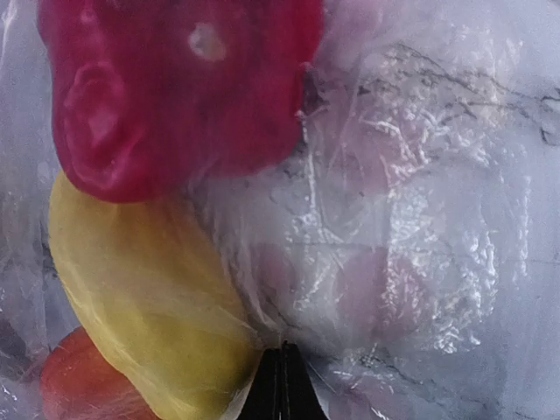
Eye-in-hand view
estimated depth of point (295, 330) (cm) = 8.8
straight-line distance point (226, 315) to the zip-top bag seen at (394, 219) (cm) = 5.2
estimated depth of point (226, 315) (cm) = 8.1
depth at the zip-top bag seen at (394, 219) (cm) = 7.0
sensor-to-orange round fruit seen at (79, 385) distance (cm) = 9.3
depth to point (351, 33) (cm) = 7.0
